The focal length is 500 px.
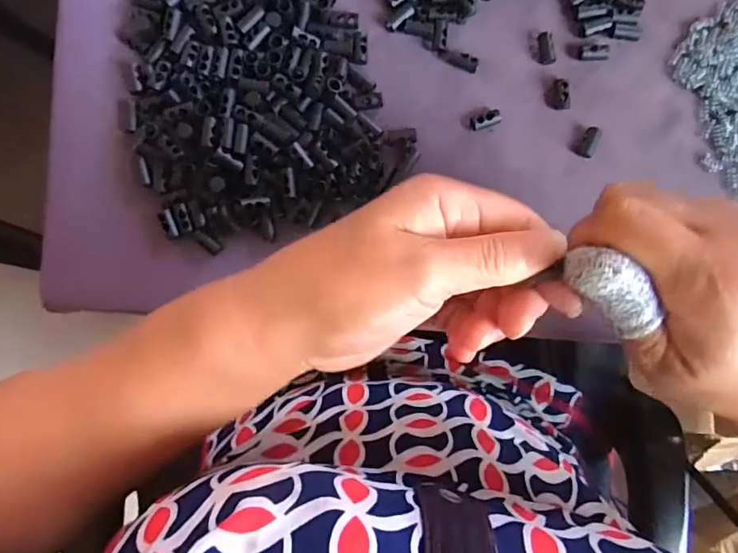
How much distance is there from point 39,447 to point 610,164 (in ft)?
1.108

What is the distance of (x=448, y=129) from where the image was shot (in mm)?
314

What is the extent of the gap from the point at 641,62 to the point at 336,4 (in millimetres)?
198

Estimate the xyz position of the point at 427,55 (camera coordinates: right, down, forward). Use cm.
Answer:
(3.7, -14.0, 31.5)

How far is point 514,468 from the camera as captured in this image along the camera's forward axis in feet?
0.901

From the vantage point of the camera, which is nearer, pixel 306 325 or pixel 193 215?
pixel 306 325

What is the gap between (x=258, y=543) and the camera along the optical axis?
0.553 feet

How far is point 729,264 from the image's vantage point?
0.545 ft

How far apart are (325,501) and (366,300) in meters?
0.076

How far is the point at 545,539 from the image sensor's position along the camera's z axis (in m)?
0.198

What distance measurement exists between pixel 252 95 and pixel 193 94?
1.42 inches

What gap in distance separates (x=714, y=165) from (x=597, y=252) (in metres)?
0.206

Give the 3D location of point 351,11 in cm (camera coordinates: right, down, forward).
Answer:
(-1.1, -16.7, 31.4)

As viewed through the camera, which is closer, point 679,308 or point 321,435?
point 679,308

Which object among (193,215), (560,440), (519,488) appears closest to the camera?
(519,488)

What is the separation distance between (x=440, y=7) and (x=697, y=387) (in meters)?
0.257

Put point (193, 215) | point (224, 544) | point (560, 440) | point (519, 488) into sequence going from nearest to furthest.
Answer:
point (224, 544) → point (519, 488) → point (193, 215) → point (560, 440)

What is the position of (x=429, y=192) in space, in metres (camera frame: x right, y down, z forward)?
(0.023, -0.032, 0.189)

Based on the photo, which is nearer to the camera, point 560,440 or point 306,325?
point 306,325

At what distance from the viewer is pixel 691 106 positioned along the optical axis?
31.3 centimetres

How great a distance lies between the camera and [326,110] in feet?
1.017

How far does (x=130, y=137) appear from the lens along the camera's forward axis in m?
0.310

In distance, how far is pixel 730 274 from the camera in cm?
16.5
